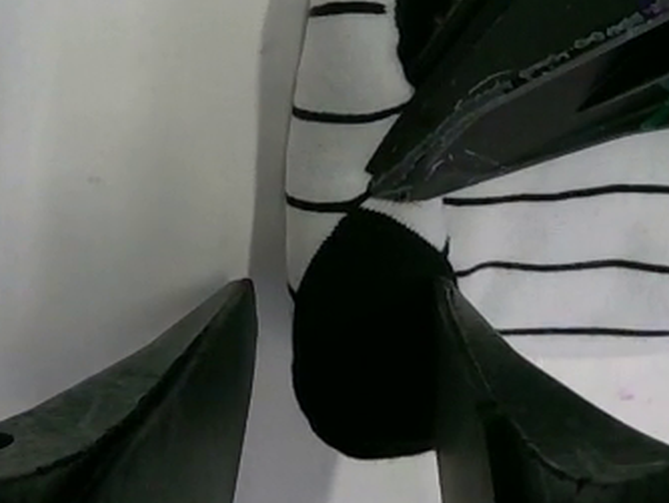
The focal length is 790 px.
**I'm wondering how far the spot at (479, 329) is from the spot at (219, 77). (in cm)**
6.6 cm

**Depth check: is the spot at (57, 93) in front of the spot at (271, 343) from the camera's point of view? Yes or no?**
yes

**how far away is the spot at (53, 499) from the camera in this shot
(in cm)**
6.0 cm

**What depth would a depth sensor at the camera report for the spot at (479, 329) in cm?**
11.9 cm

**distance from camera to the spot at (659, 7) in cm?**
8.8 cm

